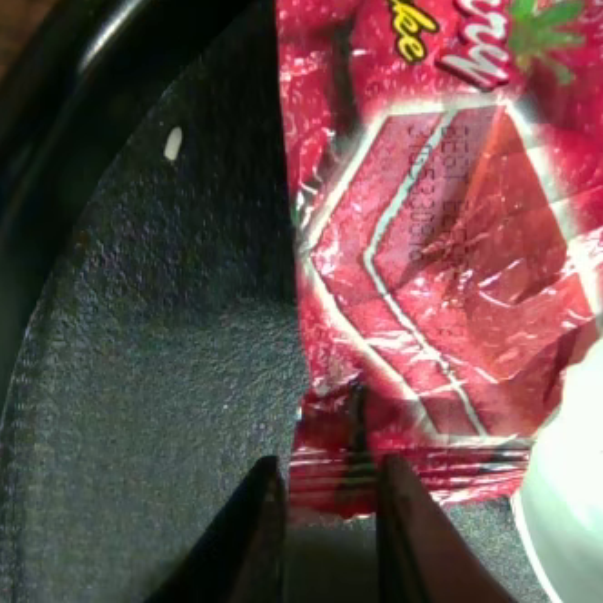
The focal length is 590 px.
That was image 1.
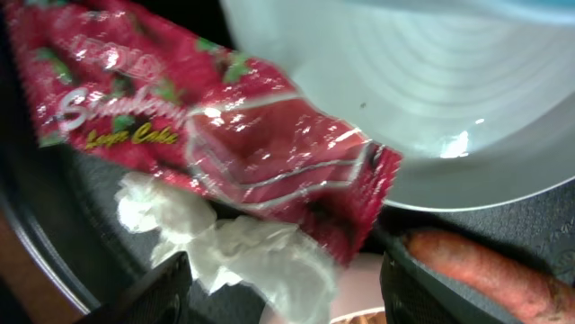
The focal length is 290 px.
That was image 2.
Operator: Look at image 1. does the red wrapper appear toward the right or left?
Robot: right
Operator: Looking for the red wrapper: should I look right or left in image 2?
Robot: left
